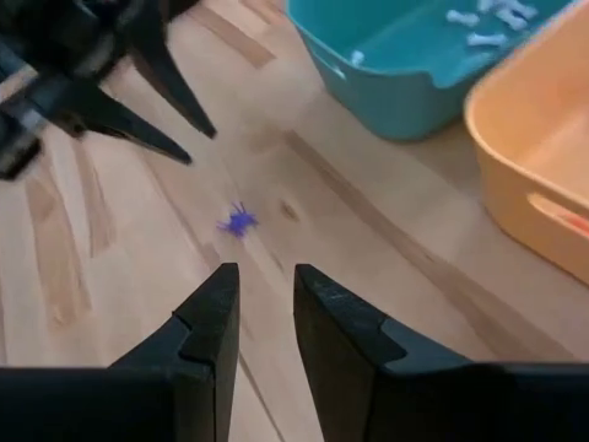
Compute the left/right, up/down and forward/back components of the move to the teal bin @ <404, 87>, in the hand frame. Give it in m.
Estimate: 0.086 metres right, 0.046 metres up and 0.146 metres forward.
As seen by the hand camera, should the hand move up or down to line up on the small white plastic bone @ <466, 19>?
Move the hand up.
How far apart are the jaw tips and the orange bin @ <554, 151>? Give it in m.
roughly 0.227 metres
Tell me the sideways distance I'd have to cover to line up with the small purple spider @ <243, 220>. Give it in m.
It's 0.005 metres left.
In which lateral direction, left or right, does the small white plastic bone @ <466, 19> sit relative to the gripper?
Pretty sure it's right.
